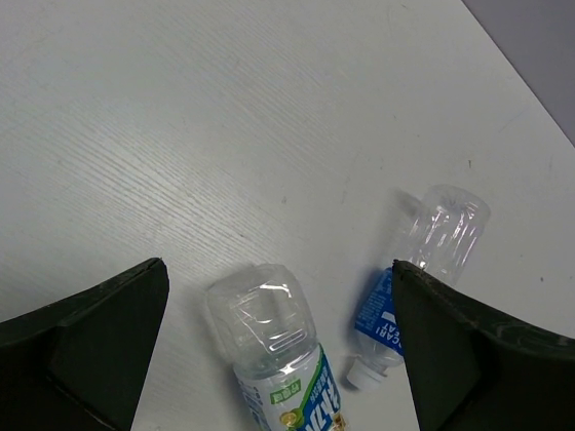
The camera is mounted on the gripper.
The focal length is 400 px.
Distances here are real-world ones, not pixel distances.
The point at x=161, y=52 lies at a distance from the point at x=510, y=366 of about 328 mm.
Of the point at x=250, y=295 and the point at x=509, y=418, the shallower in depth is the point at x=509, y=418.
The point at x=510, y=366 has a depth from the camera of 66 mm.
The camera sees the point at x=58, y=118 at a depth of 285 mm.
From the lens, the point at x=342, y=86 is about 403 mm away.
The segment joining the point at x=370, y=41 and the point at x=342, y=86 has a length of 66 mm.
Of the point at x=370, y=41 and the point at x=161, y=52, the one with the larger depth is the point at x=370, y=41.
